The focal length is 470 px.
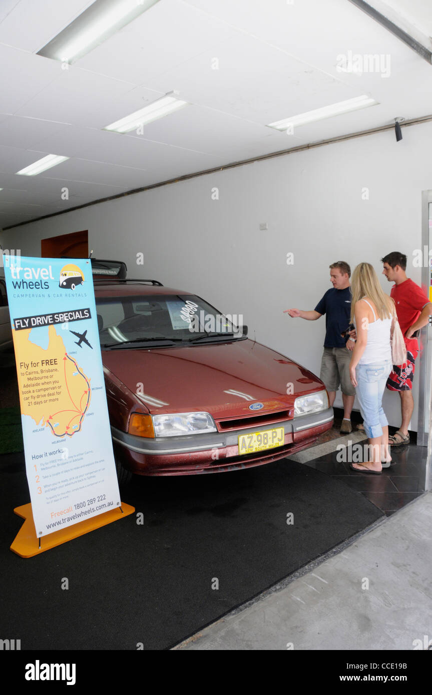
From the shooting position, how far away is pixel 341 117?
15.6ft

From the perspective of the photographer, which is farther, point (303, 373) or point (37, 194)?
point (37, 194)

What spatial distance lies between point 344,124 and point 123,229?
5.06 meters

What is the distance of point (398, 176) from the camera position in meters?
4.78

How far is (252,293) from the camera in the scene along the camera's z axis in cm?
651

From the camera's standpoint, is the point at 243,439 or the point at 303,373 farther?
the point at 303,373

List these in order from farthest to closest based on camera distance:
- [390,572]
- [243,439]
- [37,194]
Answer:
[37,194] > [243,439] > [390,572]

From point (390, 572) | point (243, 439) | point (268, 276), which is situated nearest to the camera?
point (390, 572)

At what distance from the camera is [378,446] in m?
3.71

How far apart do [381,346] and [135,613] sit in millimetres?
2451

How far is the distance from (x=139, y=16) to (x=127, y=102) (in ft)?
5.05

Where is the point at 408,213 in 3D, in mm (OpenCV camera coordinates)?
(1932, -1351, 4723)

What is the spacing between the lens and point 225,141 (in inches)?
222

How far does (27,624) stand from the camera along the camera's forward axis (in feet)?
6.77

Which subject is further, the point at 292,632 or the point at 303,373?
the point at 303,373

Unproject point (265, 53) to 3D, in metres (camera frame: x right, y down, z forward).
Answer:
(0.37, -2.19, 3.51)

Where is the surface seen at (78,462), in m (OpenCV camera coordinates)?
(-0.81, 0.68, 2.77)

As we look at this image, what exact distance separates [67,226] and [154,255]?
343cm

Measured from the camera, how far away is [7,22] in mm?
3061

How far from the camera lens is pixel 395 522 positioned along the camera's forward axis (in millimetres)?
2969

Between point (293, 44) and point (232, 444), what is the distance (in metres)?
2.85

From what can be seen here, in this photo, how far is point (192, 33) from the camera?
10.5ft

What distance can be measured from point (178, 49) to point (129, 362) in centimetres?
232
